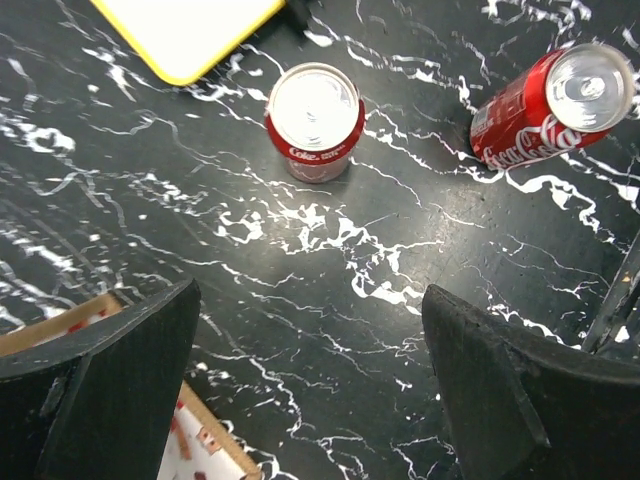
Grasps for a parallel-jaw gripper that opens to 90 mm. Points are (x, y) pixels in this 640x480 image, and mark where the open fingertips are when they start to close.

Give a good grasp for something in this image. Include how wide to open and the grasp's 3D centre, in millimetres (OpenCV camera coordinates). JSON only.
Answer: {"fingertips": [[253, 126], [378, 126]], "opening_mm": 85, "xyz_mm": [2, -79, 267]}

